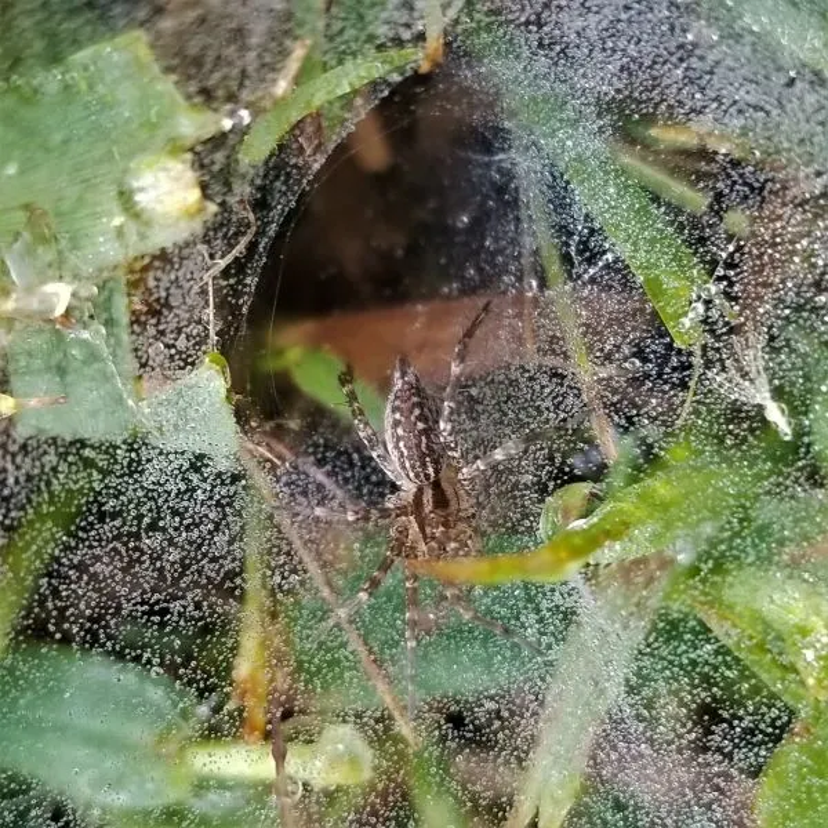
Tell me the distance from the viewpoint to the blade of grass with dew seen at x=629, y=519. I need it in meters. Round it.
Answer: approx. 0.11 m
To pick up the spider seen at x=422, y=489, how wide is it across? I need it in meters. Round it.
Answer: approx. 0.02 m
The spider seen at x=422, y=489 length? I need it in meters. Round it.
Answer: approx. 0.03 m
